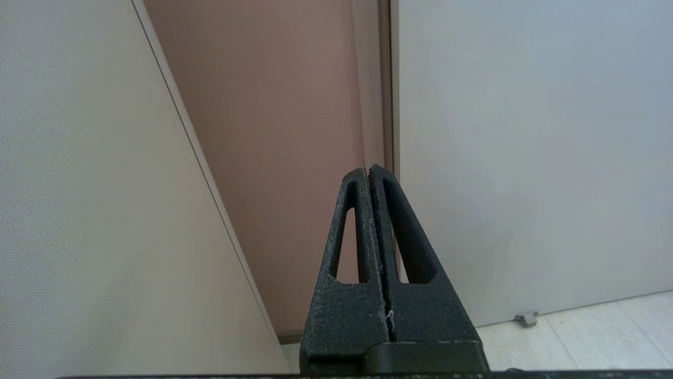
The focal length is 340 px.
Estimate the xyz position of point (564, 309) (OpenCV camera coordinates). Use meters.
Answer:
(0.558, 0.284, 0.826)

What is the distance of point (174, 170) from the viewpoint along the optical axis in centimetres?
39.9

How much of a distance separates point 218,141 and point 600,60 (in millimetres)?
576

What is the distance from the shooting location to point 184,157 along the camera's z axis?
42.3 centimetres

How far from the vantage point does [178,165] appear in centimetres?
40.8

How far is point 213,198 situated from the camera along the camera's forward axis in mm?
500

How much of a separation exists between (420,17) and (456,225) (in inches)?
14.38

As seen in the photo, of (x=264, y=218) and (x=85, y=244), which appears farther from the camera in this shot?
(x=264, y=218)

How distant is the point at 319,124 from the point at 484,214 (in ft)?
1.105

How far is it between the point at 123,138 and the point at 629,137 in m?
0.708

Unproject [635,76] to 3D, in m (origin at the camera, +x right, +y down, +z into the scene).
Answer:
(0.429, -0.167, 0.485)

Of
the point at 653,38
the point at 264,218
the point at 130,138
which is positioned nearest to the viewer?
the point at 130,138

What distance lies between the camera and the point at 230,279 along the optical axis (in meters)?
0.529

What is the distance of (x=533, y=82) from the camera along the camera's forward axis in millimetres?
478

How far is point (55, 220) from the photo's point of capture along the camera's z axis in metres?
0.231

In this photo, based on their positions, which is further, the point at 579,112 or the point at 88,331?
the point at 579,112

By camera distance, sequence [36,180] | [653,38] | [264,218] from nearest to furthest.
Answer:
[36,180] < [653,38] < [264,218]

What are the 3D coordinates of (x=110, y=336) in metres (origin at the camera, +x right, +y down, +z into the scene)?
(-0.178, 0.113, 0.267)

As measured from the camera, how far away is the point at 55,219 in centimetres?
23.1

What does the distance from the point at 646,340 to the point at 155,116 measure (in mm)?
1062

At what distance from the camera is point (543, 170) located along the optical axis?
0.569 metres

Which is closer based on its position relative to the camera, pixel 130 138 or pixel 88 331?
pixel 88 331

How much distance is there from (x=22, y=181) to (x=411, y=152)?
45.1cm
